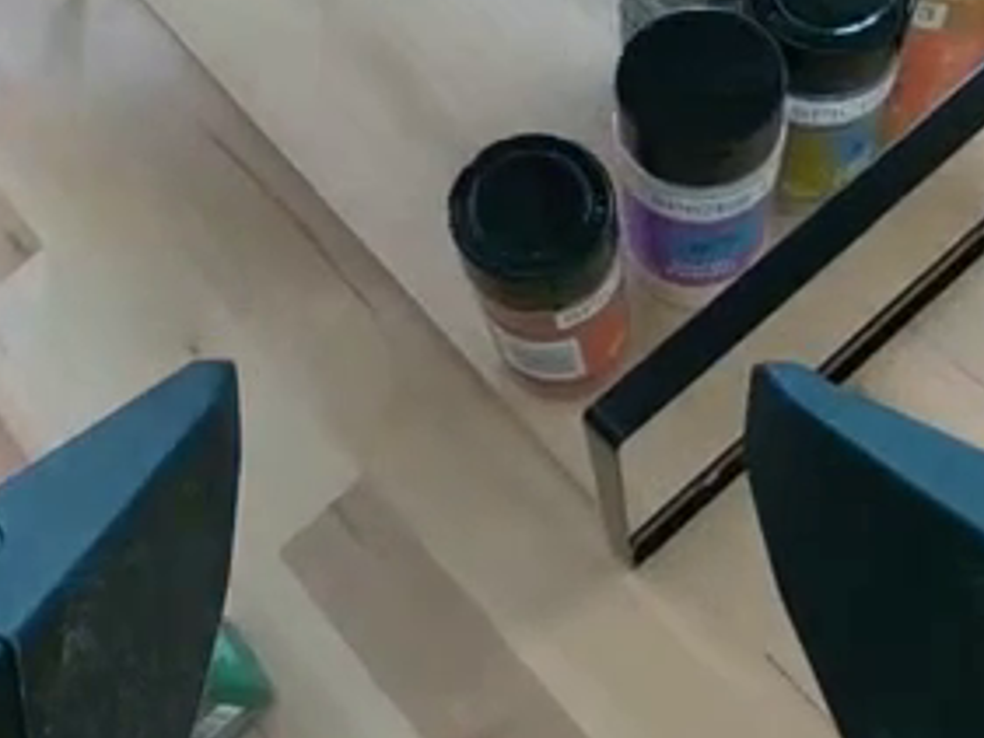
the black-lidded jar at (530, 194) width across - 4.1 cm
